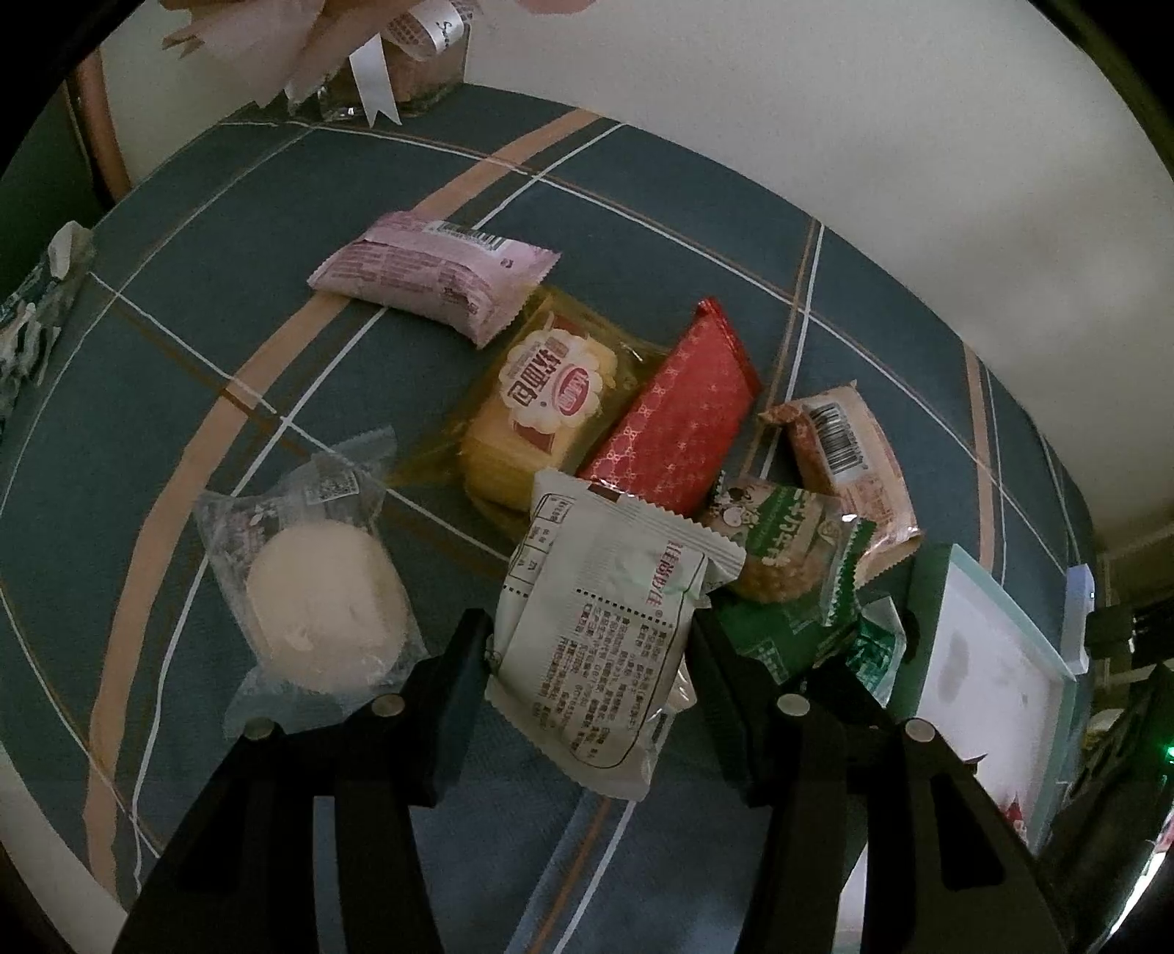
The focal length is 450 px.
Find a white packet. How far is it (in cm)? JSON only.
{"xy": [609, 577], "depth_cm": 11.3}
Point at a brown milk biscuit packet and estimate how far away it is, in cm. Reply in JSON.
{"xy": [845, 459], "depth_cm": 17.9}
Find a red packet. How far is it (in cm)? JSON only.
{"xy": [666, 452], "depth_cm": 17.1}
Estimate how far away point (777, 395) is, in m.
0.22
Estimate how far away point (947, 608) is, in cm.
20.7
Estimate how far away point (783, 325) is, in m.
0.24
